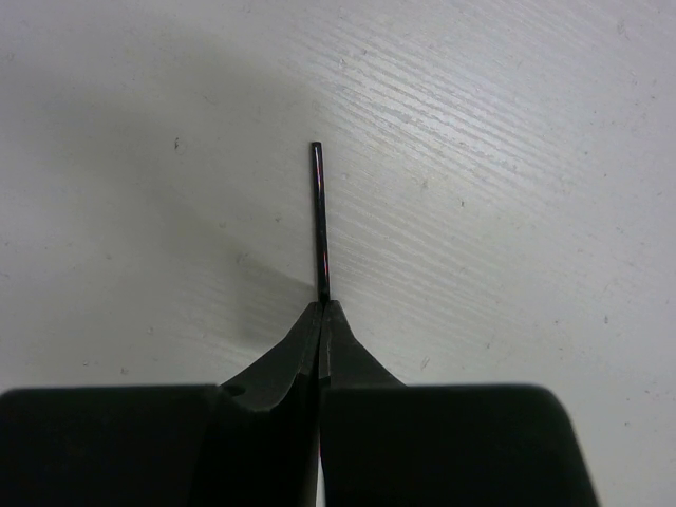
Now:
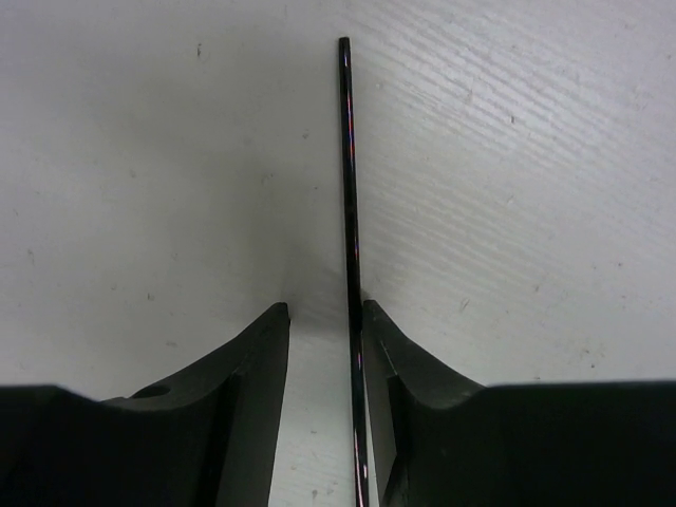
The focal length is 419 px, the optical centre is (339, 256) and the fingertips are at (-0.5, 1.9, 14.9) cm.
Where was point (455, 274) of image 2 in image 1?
[416, 337]
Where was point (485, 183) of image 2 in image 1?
[440, 258]
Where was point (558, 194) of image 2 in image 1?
[503, 266]
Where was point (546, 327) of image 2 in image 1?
[497, 378]
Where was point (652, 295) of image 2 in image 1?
[583, 345]
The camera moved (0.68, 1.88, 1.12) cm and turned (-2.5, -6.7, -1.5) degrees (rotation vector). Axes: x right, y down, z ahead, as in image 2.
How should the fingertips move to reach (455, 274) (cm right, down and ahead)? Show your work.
Match in image 1: (416, 337)
Lens distortion: small
Without the rotation = (416, 337) rotated by (2.5, 6.7, 1.5) degrees = (465, 323)
Shift in y = 323 - 274 = 49 px
Pixels from centre = 323 - 256 = 67 px
Depth = (focal length * move down - pixels from centre * move ahead) / shift = (419 * 1.88 - 67 * 1.12) / 49 = (787.72 - 75.04) / 49 = 712.68 / 49 = 14.5 cm
Right of the camera = (x - centre x) * depth / focal length = (455 - 339) * 14.5 / 419 = 4.0 cm
Down from the camera = (y - centre y) * depth / focal length = (274 - 256) * 14.5 / 419 = 0.6 cm
From the fingertips = (right, down, depth) - fingertips = (4.0, 0.6, 14.5) - (-0.5, 1.9, 14.9) = (4.5, -1.3, -0.4) cm
Between the fingers? maybe
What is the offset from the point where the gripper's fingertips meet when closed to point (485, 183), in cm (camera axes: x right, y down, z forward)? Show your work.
Match in image 1: (440, 258)
Lens distortion: small
Without the rotation = (440, 258) rotated by (2.5, 6.7, 1.5) degrees = (494, 243)
Shift in y = 243 - 183 = 60 px
Pixels from centre = 243 - 256 = -13 px
Depth = (focal length * move down - pixels from centre * move ahead) / shift = (419 * 1.88 - (-13) * 1.12) / 60 = (787.72 - (-14.56)) / 60 = 802.28 / 60 = 13.4 cm
Right of the camera = (x - centre x) * depth / focal length = (485 - 339) * 13.4 / 419 = 4.7 cm
Down from the camera = (y - centre y) * depth / focal length = (183 - 256) * 13.4 / 419 = -2.3 cm
From the fingertips = (right, down, depth) - fingertips = (4.7, -2.3, 13.4) - (-0.5, 1.9, 14.9) = (5.2, -4.2, -1.5) cm
Between the fingers? no
